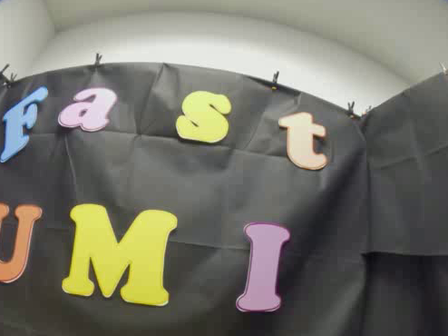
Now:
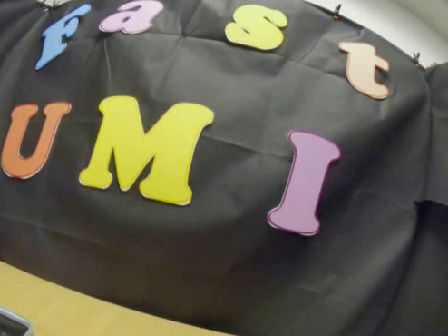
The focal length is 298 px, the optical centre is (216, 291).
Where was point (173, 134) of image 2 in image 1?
[144, 243]
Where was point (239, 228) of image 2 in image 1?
[213, 317]
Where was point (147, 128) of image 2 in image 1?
[119, 238]
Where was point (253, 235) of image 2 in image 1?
[226, 321]
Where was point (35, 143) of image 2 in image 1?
[12, 247]
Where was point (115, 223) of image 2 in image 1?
[101, 326]
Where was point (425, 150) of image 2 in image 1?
[363, 207]
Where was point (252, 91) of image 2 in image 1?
[207, 188]
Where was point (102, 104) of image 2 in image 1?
[72, 213]
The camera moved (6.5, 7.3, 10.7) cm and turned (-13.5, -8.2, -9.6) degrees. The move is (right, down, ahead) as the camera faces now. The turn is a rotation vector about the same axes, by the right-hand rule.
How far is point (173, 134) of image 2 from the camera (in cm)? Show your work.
Match in image 1: (144, 243)
Lens distortion: too large to triangulate
Depth ~ 68.7 cm
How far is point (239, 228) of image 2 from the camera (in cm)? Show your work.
Match in image 1: (213, 317)
Lens distortion: too large to triangulate
Depth ~ 78.6 cm
